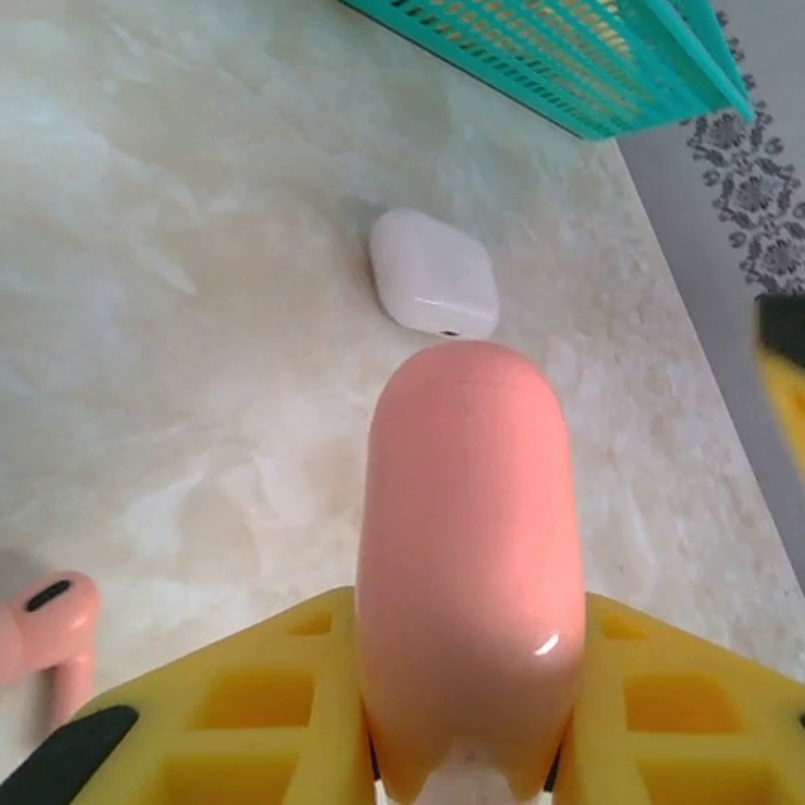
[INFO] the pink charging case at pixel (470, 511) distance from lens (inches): 2.4
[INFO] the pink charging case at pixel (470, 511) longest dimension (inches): 1.5
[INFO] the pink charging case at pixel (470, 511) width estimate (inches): 0.8
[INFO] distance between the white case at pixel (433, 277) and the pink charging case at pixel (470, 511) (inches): 7.7
